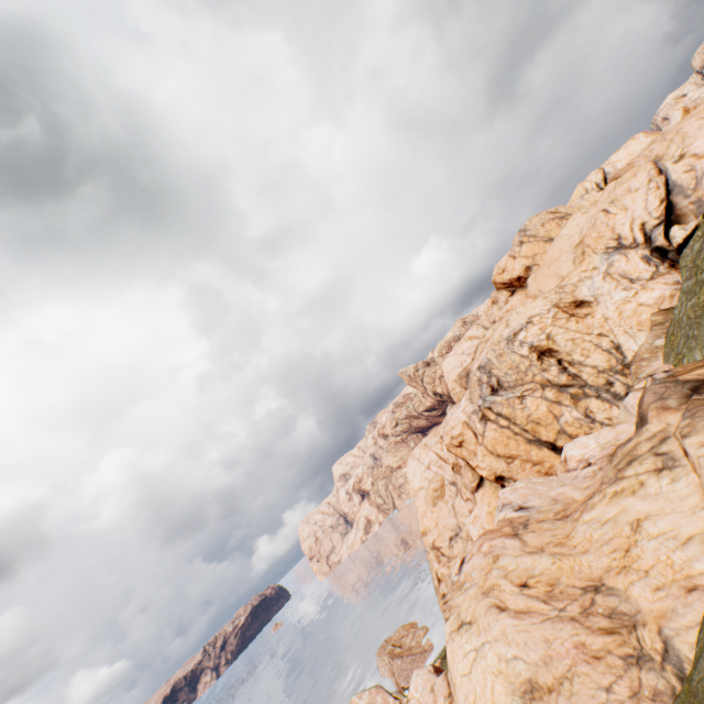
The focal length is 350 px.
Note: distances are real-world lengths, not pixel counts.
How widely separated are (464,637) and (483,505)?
30.5m

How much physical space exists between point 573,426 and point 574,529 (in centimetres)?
1839

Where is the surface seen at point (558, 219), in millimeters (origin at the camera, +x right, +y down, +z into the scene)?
(31842, -20464, 54344)

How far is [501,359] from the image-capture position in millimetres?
37750

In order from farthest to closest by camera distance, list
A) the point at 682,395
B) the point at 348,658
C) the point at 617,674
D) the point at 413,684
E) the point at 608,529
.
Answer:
1. the point at 348,658
2. the point at 413,684
3. the point at 682,395
4. the point at 608,529
5. the point at 617,674

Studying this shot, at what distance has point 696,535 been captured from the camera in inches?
506

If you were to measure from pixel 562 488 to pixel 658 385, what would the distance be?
8033 mm

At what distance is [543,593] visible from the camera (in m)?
14.6

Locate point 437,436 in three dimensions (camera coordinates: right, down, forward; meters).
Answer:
(14.71, 14.52, 60.72)

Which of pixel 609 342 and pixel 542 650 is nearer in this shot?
pixel 542 650

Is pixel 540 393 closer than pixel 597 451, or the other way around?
pixel 597 451

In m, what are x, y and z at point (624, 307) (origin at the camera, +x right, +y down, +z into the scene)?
(25.06, -4.10, 32.41)

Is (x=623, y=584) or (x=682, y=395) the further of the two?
(x=682, y=395)

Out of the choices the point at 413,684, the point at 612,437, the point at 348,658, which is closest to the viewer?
the point at 612,437

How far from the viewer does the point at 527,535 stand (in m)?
18.4

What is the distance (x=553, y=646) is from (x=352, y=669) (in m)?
66.4

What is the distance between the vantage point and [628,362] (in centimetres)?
2870

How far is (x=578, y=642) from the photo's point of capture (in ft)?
40.5

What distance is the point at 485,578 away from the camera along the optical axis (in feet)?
54.6

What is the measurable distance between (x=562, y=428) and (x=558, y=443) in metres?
1.79

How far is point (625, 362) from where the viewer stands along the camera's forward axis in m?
32.0

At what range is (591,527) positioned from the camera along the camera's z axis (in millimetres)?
16344

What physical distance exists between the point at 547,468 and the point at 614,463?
19.3 meters
